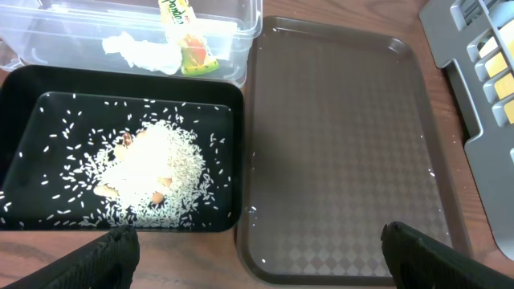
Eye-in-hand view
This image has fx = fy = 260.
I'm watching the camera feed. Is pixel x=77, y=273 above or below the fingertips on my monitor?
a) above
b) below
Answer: b)
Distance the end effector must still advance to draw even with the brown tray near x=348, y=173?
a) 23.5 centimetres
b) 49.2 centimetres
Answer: a)
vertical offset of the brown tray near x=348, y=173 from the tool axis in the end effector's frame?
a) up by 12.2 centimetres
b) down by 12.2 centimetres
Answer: b)
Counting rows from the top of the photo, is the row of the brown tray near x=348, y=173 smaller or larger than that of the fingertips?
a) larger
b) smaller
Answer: b)
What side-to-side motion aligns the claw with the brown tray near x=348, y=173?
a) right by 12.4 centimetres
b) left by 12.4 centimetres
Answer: a)
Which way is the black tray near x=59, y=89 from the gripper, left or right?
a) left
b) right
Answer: a)
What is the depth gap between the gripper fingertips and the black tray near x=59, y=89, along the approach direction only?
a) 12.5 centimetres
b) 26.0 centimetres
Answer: b)
